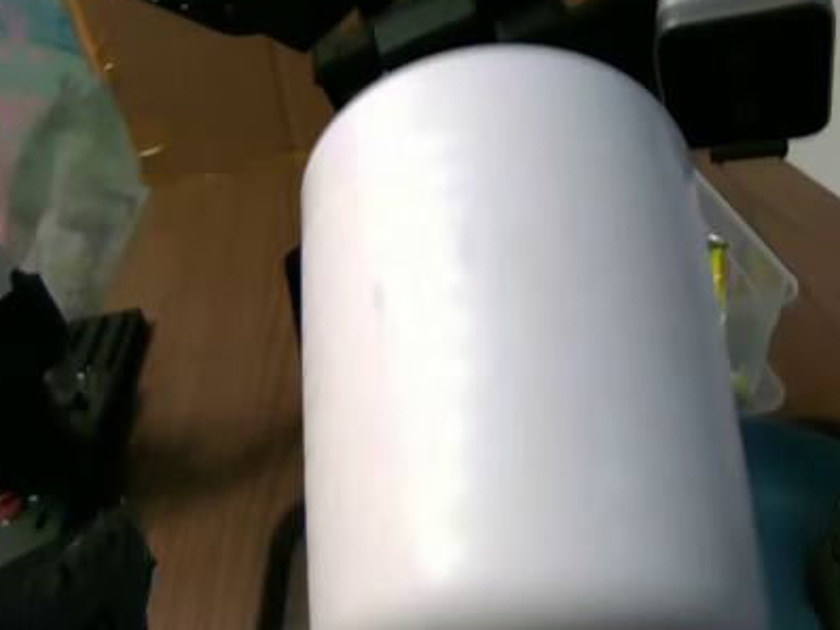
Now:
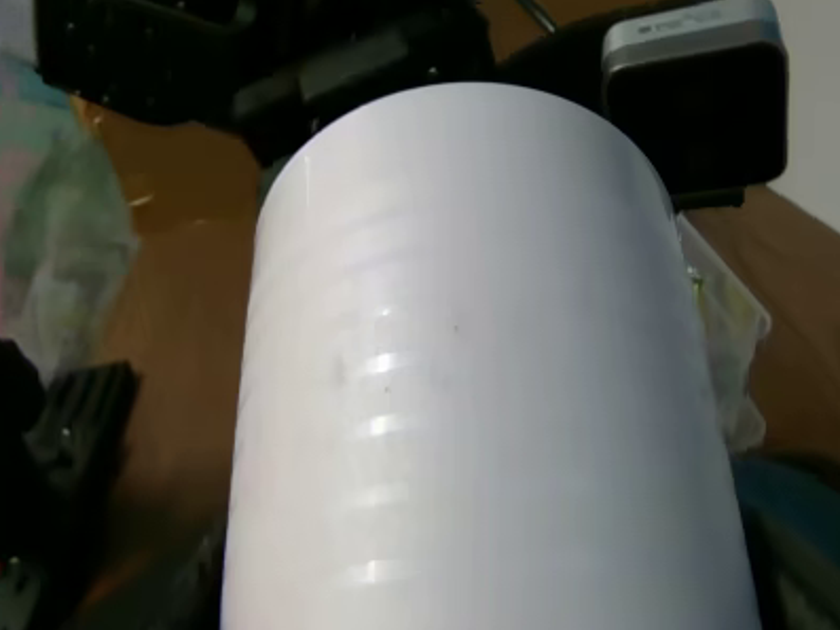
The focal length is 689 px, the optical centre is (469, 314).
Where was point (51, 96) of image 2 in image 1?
[63, 38]
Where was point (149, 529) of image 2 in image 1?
[166, 473]
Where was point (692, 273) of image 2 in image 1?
[715, 238]
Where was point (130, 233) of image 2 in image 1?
[138, 184]
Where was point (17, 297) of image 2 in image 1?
[22, 243]
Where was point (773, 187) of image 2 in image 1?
[790, 160]
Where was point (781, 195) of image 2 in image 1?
[798, 169]
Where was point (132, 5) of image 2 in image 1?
out of view
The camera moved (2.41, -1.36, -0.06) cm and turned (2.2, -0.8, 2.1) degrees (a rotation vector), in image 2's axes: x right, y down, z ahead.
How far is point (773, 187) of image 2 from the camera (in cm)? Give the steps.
Match in image 1: (790, 160)
Lens distortion: small
With the camera's turn undone = (790, 160) rotated by (-2.2, 0.8, -2.1) degrees = (794, 175)
Shift in x = 794 - 773 = 21 px
Pixels from centre = 794 - 469 = 325 px
Depth = (focal length × move right - pixels from centre × move ahead) / shift = (689 × 2.41 - 325 × (-0.06)) / 21 = (1660.49 - (-19.5)) / 21 = 1679.99 / 21 = 80.0 cm
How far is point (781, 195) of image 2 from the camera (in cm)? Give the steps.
Match in image 1: (798, 169)
Lens distortion: small
With the camera's turn undone = (798, 169) rotated by (-2.2, 0.8, -2.1) degrees = (802, 183)
Shift in x = 802 - 781 = 21 px
Pixels from centre = 802 - 469 = 333 px
Depth = (focal length × move right - pixels from centre × move ahead) / shift = (689 × 2.41 - 333 × (-0.06)) / 21 = (1660.49 - (-19.98)) / 21 = 1680.47 / 21 = 80.0 cm
